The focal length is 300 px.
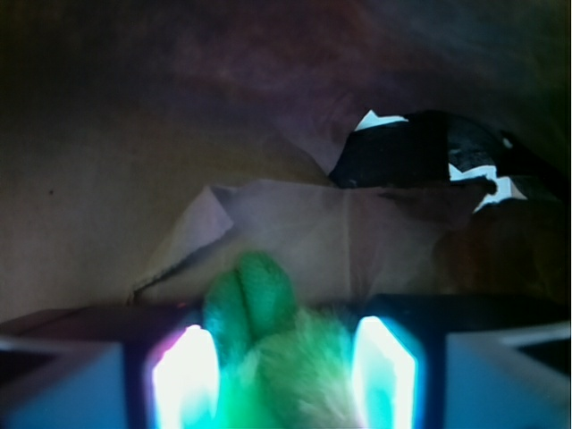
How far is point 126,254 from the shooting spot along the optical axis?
6.9 cm

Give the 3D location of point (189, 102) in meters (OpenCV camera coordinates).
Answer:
(-0.021, -0.029, 0.073)

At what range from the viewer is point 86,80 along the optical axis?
0.208 feet

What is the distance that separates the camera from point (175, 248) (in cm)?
7.4

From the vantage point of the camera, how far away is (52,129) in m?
0.063

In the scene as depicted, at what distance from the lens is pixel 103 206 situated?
0.068 meters

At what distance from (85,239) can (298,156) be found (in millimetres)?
58

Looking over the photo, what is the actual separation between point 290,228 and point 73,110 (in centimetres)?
6.1

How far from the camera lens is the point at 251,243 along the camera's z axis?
0.265 feet

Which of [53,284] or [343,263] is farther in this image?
[343,263]

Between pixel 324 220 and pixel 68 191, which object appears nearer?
pixel 68 191

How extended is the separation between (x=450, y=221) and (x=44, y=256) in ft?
0.322

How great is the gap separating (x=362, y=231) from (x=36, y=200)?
0.081 m

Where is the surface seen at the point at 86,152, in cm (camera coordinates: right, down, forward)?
(-4.4, -1.6, 6.7)

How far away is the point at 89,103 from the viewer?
0.215 feet

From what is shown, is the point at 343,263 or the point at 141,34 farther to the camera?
the point at 343,263

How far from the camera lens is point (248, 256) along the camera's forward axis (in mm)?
79

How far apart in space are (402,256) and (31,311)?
88 mm

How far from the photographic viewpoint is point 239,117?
0.255 feet

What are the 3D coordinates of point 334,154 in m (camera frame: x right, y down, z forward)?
(0.018, -0.018, 0.084)
